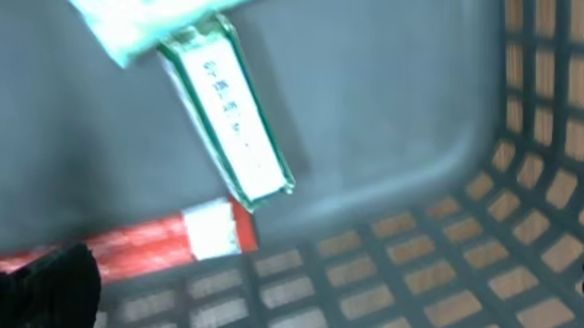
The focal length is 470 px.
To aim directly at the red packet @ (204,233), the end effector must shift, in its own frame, down.
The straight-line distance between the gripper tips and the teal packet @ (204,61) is 162 mm.
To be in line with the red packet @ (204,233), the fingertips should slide 78 mm left.
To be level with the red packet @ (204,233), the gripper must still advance 135 mm.
